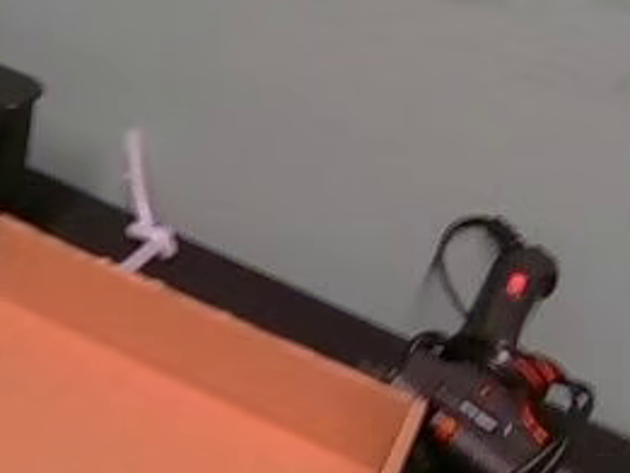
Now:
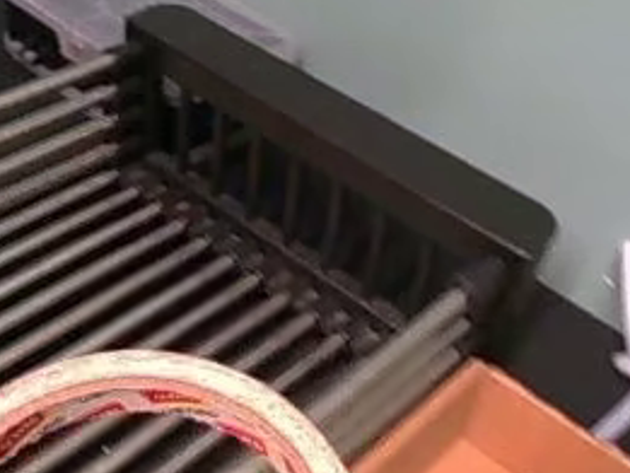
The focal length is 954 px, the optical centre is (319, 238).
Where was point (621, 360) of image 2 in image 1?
[132, 227]
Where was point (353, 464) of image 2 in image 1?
out of view
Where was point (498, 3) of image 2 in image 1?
out of view
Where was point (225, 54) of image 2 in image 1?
out of view
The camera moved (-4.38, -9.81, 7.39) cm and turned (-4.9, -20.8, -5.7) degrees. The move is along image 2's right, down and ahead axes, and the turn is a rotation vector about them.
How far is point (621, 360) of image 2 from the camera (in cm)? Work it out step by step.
Match in image 1: (132, 227)
Lens distortion: small
Corrected for the turn = (132, 227) rotated by (4.9, 20.8, 5.7) degrees = (488, 143)
Shift in y = 143 - 360 = -217 px
Pixels from centre = 143 - 238 = -95 px
Depth = (focal length × move down - pixels from centre × move ahead) / shift = (954 × (-9.81) - (-95) × 7.39) / (-217) = (-9358.74 - (-702.05)) / (-217) = -8656.69 / (-217) = 39.9 cm
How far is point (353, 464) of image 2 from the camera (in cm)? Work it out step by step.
Match in image 1: out of view, so can't triangulate
Estimated depth ≈ 30.7 cm
